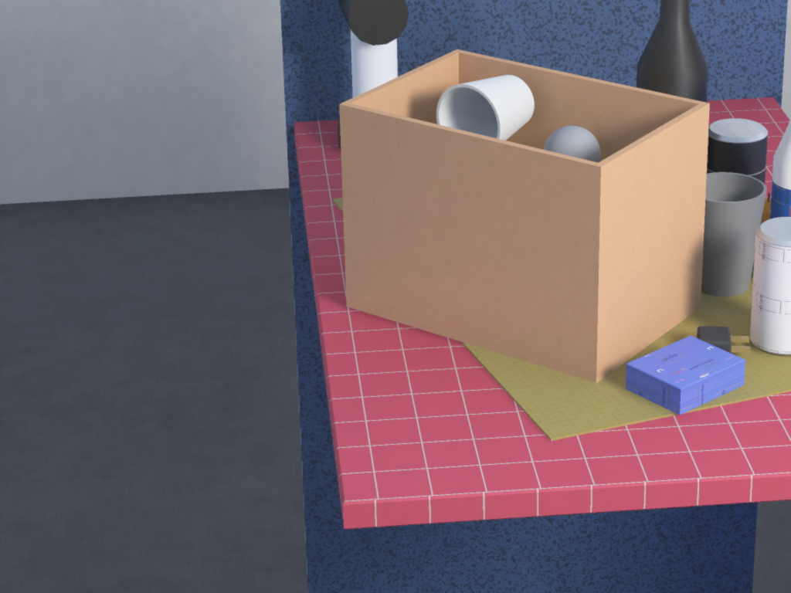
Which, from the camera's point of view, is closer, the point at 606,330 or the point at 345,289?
the point at 606,330

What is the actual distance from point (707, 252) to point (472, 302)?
262mm

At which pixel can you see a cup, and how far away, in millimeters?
(487, 106), 2149 millimeters

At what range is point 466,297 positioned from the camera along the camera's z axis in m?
2.04

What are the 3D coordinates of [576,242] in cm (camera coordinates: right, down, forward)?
(16.8, -5.0, 193.5)

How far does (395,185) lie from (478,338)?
0.17 meters

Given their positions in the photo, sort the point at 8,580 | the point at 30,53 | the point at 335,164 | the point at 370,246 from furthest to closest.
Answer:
the point at 30,53 → the point at 8,580 → the point at 335,164 → the point at 370,246

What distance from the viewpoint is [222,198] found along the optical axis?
4.51m

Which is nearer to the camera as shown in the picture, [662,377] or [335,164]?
[662,377]

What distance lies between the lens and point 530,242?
1.97m

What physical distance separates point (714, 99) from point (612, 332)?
781mm

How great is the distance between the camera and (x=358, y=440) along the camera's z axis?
189.6 cm

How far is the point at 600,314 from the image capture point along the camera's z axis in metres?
1.96

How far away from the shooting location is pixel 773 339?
6.609 feet

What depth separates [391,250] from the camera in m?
2.08

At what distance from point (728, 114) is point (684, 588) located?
74.3 cm

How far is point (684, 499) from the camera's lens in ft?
5.99

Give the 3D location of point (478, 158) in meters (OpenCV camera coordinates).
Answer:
(0.078, -0.130, 1.970)
